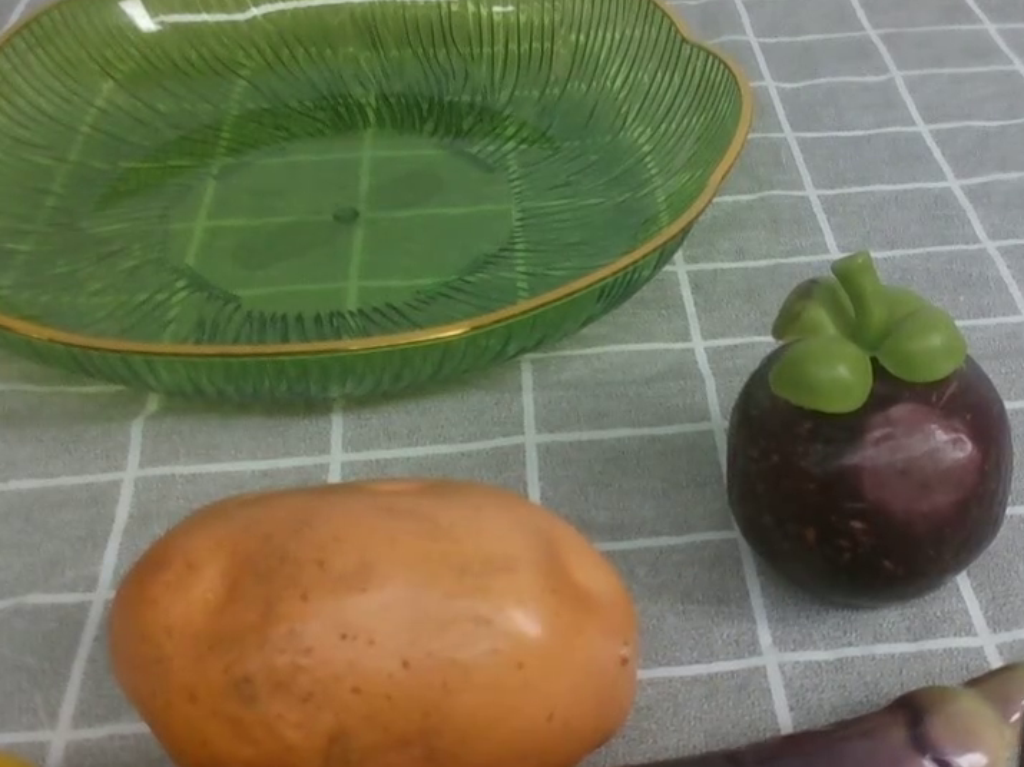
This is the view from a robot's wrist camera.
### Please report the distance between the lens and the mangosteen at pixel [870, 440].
24.9 cm

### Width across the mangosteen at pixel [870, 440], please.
6.0 cm

